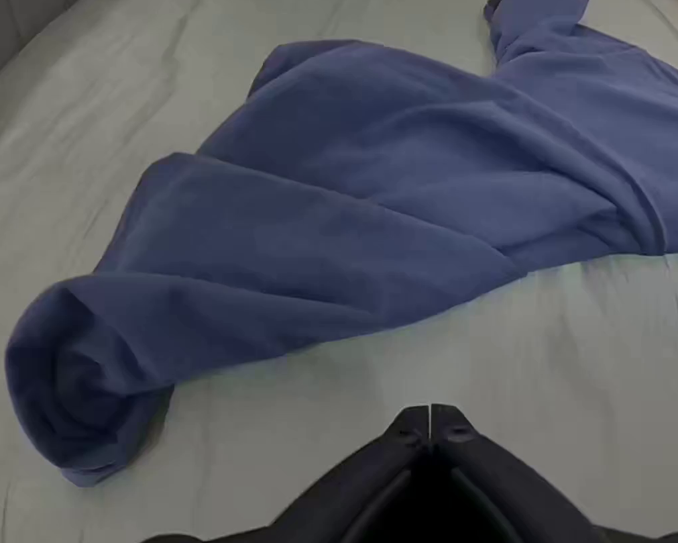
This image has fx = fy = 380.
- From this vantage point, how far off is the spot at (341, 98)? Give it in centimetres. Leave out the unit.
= 19.7
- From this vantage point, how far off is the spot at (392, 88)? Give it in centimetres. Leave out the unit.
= 19.6
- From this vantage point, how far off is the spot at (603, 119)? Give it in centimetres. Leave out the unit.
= 21.7
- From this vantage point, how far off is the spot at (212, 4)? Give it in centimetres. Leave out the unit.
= 36.4
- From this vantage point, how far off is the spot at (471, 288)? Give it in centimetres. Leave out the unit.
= 16.1
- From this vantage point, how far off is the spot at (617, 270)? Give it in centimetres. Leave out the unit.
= 16.3
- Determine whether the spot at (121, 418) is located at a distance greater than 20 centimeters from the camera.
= No.
